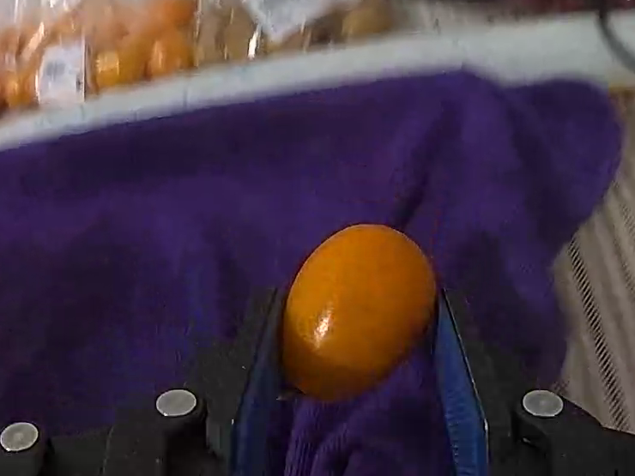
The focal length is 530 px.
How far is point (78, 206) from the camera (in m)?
0.232
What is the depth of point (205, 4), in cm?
27.9
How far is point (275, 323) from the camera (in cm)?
10.3
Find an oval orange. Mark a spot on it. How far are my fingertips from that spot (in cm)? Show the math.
Where the fingertips would meet: at (363, 315), depth ≈ 12.9 cm
Oval orange: at (359, 304), depth ≈ 10.8 cm
Forward = object depth - fingertip depth = 10.8 - 12.9 = -2.1 cm
Right of the fingertips ≈ -0.1 cm
Down from the fingertips ≈ -0.8 cm
Straight-line distance = √(forward² + right² + down²) = √((-2.1)² + (-0.1)² + (-0.8)²) = 2.2 cm
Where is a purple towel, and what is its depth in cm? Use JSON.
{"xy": [55, 280], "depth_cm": 20.6}
